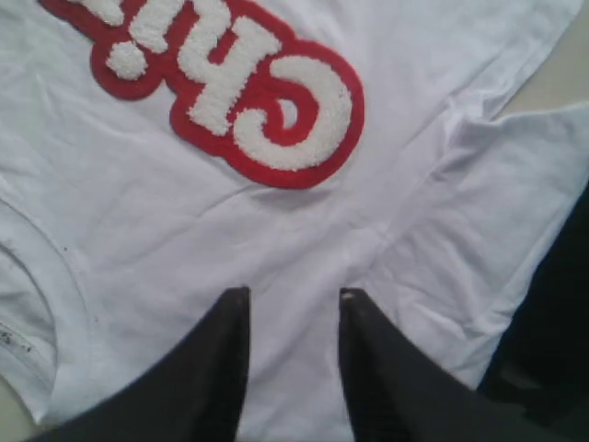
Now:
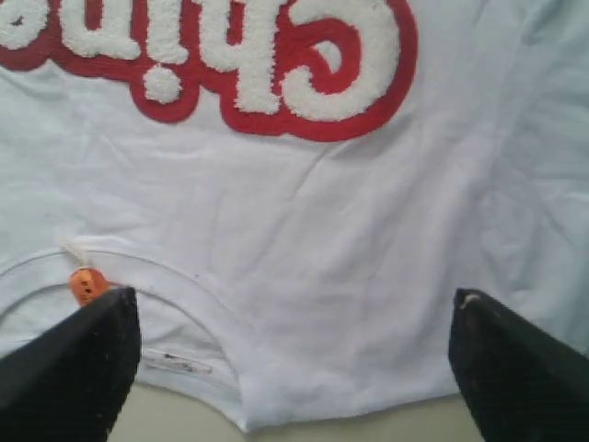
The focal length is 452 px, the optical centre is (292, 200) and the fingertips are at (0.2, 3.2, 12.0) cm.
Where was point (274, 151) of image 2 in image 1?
[203, 167]
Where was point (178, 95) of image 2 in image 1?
[137, 77]
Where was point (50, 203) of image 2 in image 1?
out of view
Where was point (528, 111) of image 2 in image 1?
[415, 229]
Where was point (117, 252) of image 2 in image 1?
out of view
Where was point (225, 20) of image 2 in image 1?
[215, 40]
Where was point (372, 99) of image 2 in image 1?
[306, 165]
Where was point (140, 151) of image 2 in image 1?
[71, 107]
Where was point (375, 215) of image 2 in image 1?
[264, 259]
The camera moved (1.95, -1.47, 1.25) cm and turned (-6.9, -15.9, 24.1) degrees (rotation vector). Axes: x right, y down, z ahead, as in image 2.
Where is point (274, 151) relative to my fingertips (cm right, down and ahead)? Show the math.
In image 1: (203, 167)
Lens distortion: small
Without the rotation = (203, 167) rotated by (6.9, 15.9, -24.1) degrees = (309, 127)
Disparity in x = 309 - 274 = 35 px
Pixels from centre = 309 - 292 = 17 px
Depth = (focal length * move right - pixels from centre * move ahead) / disparity = (452 * 1.95 - 17 * 1.25) / 35 = (881.4 - 21.25) / 35 = 860.15 / 35 = 24.6 cm
Right of the camera = (x - centre x) * depth / focal length = (274 - 292) * 24.6 / 452 = -1.0 cm
Down from the camera = (y - centre y) * depth / focal length = (151 - 200) * 24.6 / 452 = -2.7 cm
From the fingertips = (right, down, depth) - fingertips = (-1.0, -2.7, 24.6) - (0.2, 3.2, 12.0) = (-1.2, -5.9, 12.6) cm
Between the fingers? no
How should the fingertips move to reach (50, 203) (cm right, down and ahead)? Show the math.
In image 1: out of view, so can't triangulate
Estimated depth ≈ 26.5 cm
Right of the camera = (x - centre x) * depth / focal length = (50 - 292) * 26.5 / 452 = -14.2 cm
Down from the camera = (y - centre y) * depth / focal length = (203 - 200) * 26.5 / 452 = 0.2 cm
From the fingertips = (right, down, depth) - fingertips = (-14.2, 0.2, 26.5) - (0.2, 3.2, 12.0) = (-14.4, -3.0, 14.5) cm
Between the fingers? no
